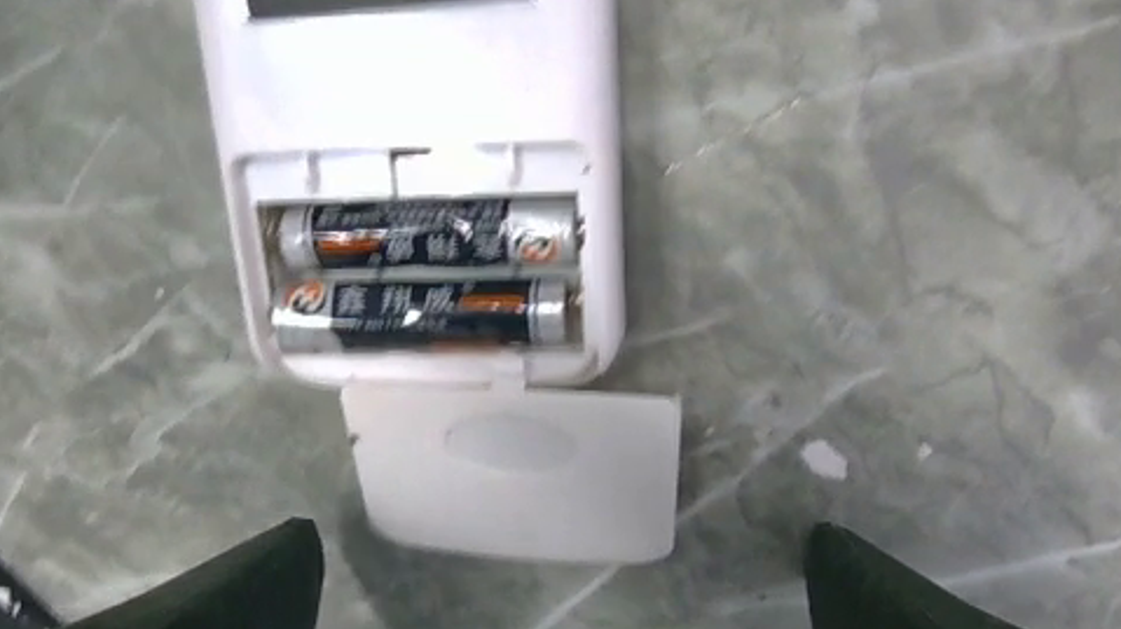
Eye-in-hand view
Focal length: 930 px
Prompt: What length does the battery cover have in mm? Reply in plain English.
Response: The longest measurement of the battery cover is around 50 mm.

Prompt: Tell me the distance between the camera and the battery cover. (in mm) Reply in plain English.
Response: In this image, the depth of the battery cover is roughly 142 mm.

